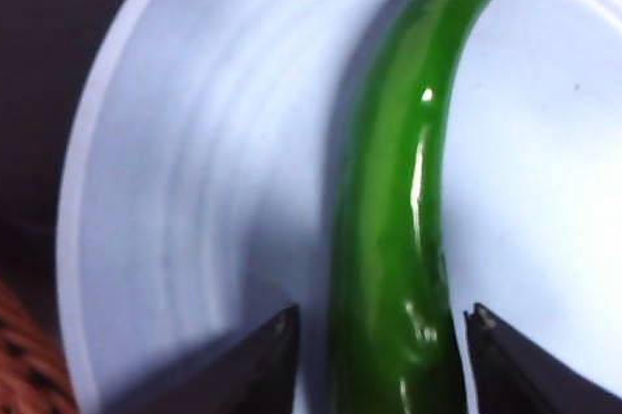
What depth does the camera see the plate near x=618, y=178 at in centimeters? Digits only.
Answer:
18.1
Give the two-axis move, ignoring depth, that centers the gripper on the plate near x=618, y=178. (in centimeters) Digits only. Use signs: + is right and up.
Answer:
(+7.2, +1.6)
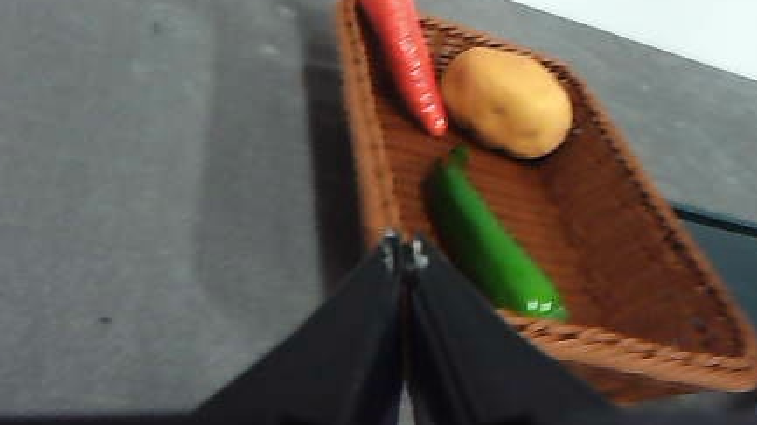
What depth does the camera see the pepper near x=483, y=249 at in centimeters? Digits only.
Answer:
38.9
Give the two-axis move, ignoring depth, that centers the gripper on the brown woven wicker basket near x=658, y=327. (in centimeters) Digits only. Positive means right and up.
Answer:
(+12.9, -17.8)
